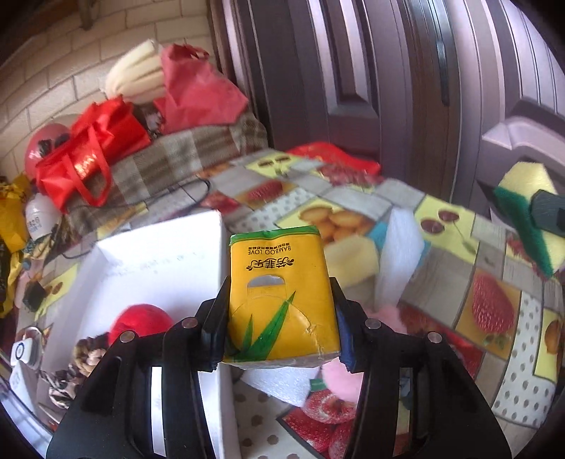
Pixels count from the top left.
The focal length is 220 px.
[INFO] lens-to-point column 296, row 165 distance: 48.8 cm.
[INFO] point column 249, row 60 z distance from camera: 60.2 cm.
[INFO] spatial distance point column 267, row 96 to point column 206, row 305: 74.8 cm.
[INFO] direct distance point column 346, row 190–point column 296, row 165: 16.8 cm.
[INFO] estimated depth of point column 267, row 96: 64.6 cm.
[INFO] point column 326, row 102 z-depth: 66.9 cm.
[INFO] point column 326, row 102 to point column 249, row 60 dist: 32.4 cm.
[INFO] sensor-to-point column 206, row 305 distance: 8.9 cm.
